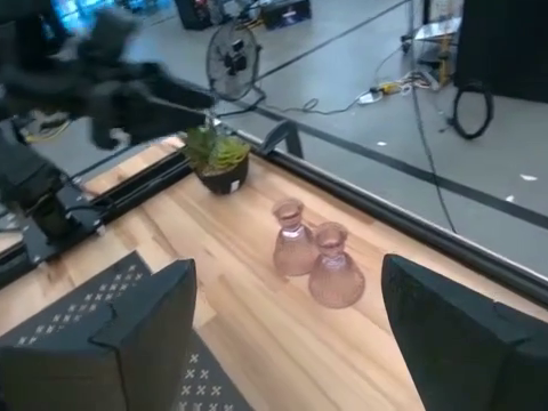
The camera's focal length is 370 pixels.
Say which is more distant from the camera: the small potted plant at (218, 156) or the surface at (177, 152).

The surface at (177, 152), I'd say.

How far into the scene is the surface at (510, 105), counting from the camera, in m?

Approximately 2.23 meters.

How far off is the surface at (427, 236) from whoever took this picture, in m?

Maybe 0.48 meters.

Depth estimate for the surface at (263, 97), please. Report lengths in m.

That's 2.99 meters.

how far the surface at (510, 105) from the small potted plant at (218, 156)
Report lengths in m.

Looks like 2.25 meters.

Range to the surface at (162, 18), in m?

Close to 5.55 meters.

